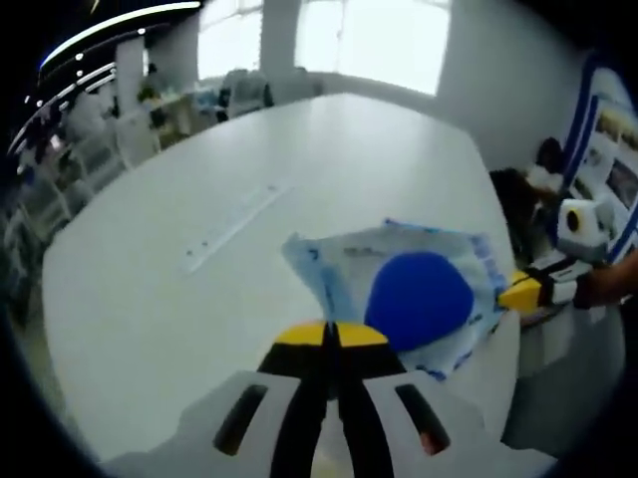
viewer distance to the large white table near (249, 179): 0.484 m.
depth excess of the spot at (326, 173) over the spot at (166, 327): 0.311 m.
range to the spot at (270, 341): 0.241 m.
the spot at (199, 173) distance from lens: 0.493 m.
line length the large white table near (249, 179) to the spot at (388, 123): 0.848 m.
